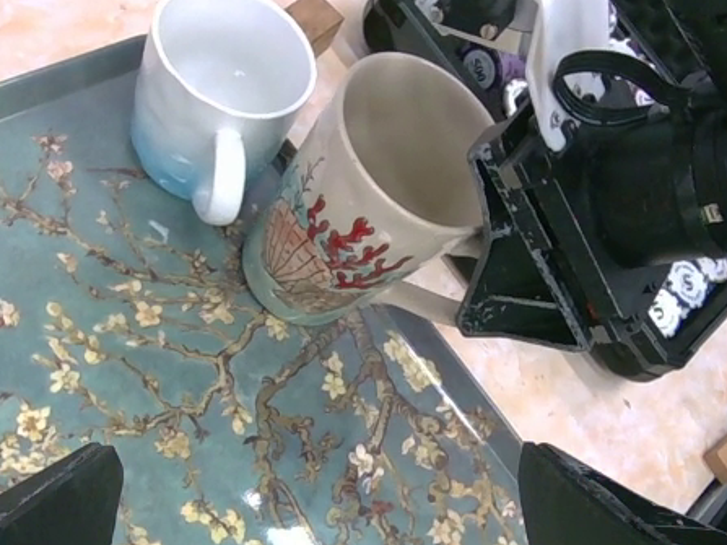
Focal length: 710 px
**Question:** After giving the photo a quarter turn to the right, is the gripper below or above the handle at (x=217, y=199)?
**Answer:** Below.

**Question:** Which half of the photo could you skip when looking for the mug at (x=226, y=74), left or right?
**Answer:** Right.

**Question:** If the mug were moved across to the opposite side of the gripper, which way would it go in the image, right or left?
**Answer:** Right.

